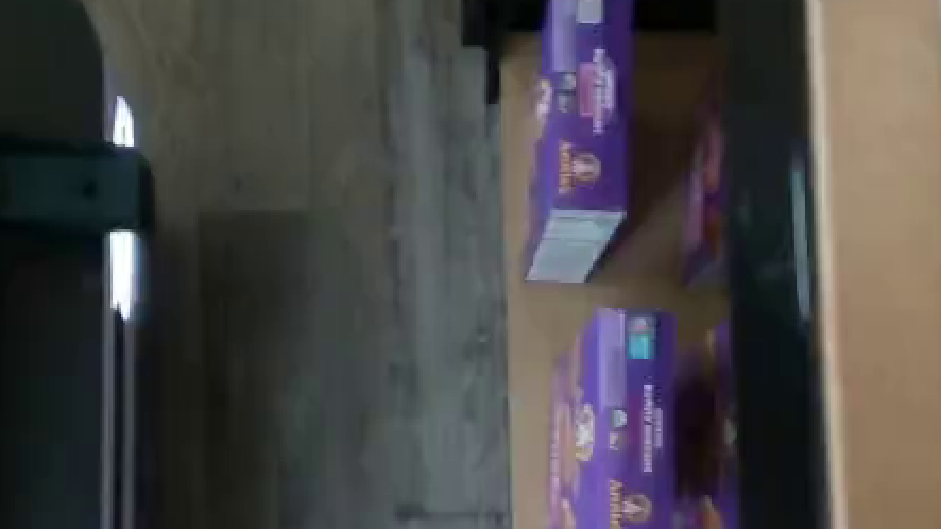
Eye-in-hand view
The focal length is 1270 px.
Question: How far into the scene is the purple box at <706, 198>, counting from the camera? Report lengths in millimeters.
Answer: about 866 mm

